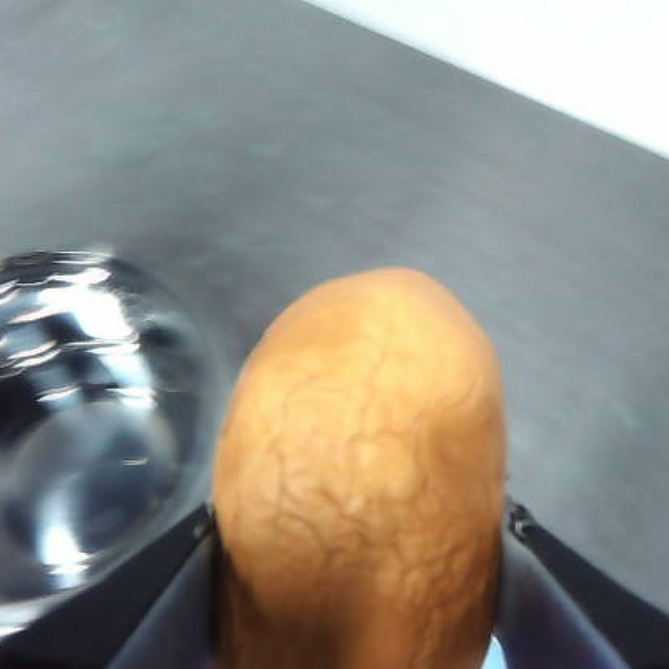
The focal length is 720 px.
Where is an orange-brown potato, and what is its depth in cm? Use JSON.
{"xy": [357, 492], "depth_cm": 10.3}
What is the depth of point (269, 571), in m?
0.105
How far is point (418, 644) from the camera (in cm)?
10.5
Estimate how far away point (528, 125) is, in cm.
69.7
